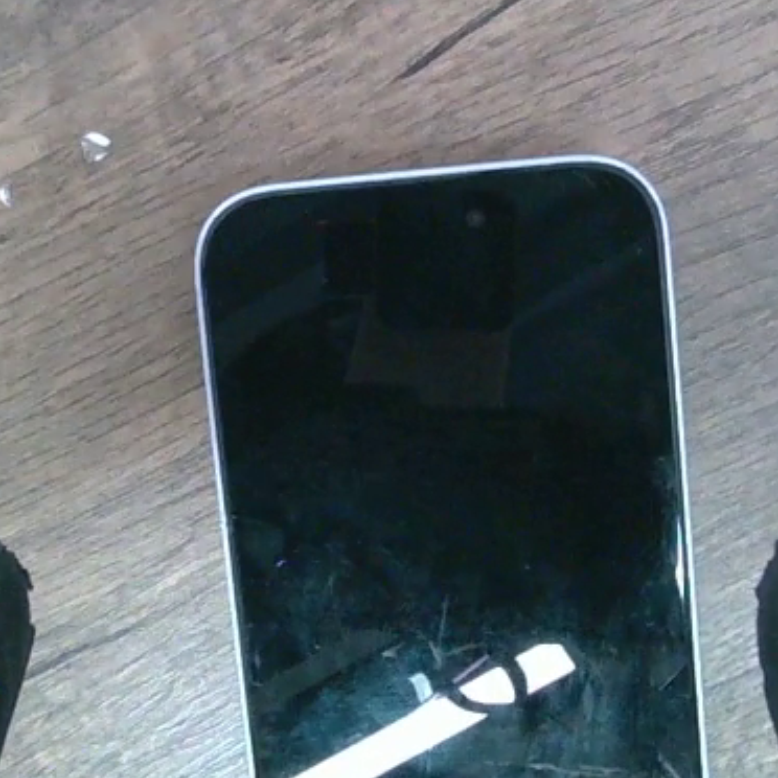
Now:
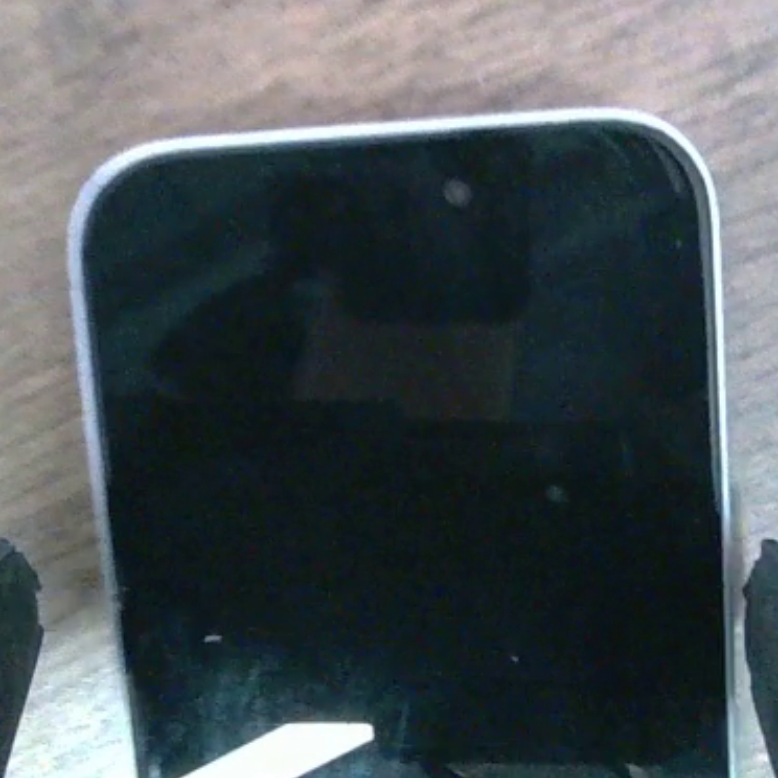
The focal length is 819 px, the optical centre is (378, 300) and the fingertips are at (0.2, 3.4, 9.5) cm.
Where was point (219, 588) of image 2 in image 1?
[301, 518]
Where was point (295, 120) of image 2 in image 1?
[347, 168]
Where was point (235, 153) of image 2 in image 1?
[310, 192]
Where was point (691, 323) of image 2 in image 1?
[650, 314]
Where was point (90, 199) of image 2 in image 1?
[208, 227]
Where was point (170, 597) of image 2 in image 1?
[266, 522]
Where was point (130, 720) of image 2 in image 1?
[237, 620]
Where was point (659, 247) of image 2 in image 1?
[624, 257]
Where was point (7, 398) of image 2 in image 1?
[132, 381]
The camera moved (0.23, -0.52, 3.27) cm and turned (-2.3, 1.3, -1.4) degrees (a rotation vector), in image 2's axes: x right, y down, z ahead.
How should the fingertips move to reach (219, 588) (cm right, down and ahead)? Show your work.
In image 1: (301, 518)
Lens distortion: small
With the camera's turn undone = (301, 518) rotated by (2.3, -1.3, 1.4) degrees = (278, 481)
Disparity in y = 481 − 588 = -107 px
Pixels from centre = 481 − 300 = 181 px
Depth = (focal length × move down − pixels from centre × move ahead) ÷ disparity = (819 × (-0.52) − 181 × 3.27) ÷ (-107) = (-425.88 − 591.87) ÷ (-107) = -1017.75 ÷ (-107) = 9.5 cm
Right of the camera = (x − centre x) × depth ÷ focal length = (219 − 378) × 9.5 ÷ 819 = -1.8 cm
Down from the camera = (y − centre y) × depth ÷ focal length = (588 − 300) × 9.5 ÷ 819 = 3.3 cm
Offset = (right, down, depth) − fingertips = (-1.8, 3.3, 9.5) − (0.2, 3.4, 9.5) = (-2.0, -0.1, 0.0) cm
Between the fingers? maybe
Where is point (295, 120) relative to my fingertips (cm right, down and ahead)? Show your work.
In image 1: (347, 168)
Lens distortion: small
With the camera's turn undone = (347, 168) rotated by (2.3, -1.3, 1.4) degrees = (332, 133)
Disparity in x = 332 − 295 = 37 px
Pixels from centre = 332 − 378 = -46 px
Depth = (focal length × move right − pixels from centre × move ahead) ÷ disparity = (819 × 0.23 − (-46) × 3.27) ÷ 37 = (188.37 − (-150.42)) ÷ 37 = 338.79 ÷ 37 = 9.2 cm
Right of the camera = (x − centre x) × depth ÷ focal length = (295 − 378) × 9.2 ÷ 819 = -0.9 cm
Down from the camera = (y − centre y) × depth ÷ focal length = (120 − 300) × 9.2 ÷ 819 = -2.0 cm
Offset = (right, down, depth) − fingertips = (-0.9, -2.0, 9.2) − (0.2, 3.4, 9.5) = (-1.1, -5.4, -0.3) cm
Between the fingers? no
